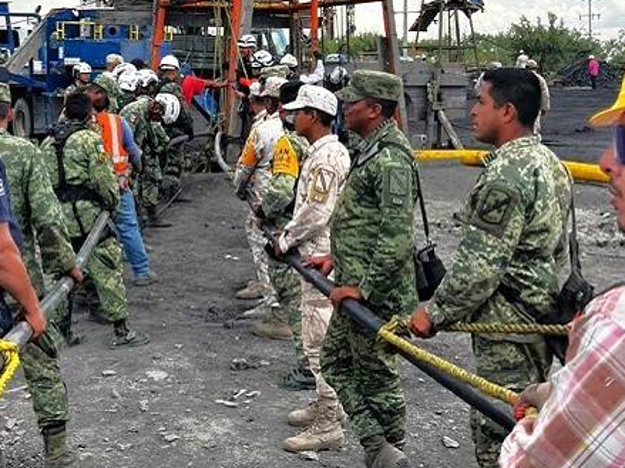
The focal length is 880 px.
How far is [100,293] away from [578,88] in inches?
1574

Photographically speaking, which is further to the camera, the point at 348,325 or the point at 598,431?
the point at 348,325

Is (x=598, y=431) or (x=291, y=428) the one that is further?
(x=291, y=428)

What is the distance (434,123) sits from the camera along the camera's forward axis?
17569 millimetres

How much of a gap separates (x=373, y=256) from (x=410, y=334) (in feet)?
1.94

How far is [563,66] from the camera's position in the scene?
5197 centimetres

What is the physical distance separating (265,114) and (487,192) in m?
4.46

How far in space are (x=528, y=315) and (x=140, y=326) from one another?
4.68 meters

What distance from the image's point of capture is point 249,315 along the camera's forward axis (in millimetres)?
7940

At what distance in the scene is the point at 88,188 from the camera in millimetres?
6719

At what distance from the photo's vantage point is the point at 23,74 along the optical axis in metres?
15.6

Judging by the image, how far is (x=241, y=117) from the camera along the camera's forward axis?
12753mm

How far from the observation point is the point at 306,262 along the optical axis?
5.21 m

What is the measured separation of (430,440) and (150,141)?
21.5ft

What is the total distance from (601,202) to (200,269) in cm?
671

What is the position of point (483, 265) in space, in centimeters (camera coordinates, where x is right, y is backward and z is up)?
(68, -351, -12)

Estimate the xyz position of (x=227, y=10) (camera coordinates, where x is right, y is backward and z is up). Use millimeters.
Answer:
(-1276, -13053, 3336)

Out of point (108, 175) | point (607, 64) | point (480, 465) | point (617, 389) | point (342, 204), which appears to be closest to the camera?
point (617, 389)

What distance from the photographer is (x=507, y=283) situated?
3686 millimetres

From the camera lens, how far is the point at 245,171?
7654 mm

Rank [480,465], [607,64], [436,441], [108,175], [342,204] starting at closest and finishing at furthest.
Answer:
[480,465], [342,204], [436,441], [108,175], [607,64]

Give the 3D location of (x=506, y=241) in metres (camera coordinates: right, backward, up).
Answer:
(0.76, -3.51, -0.03)
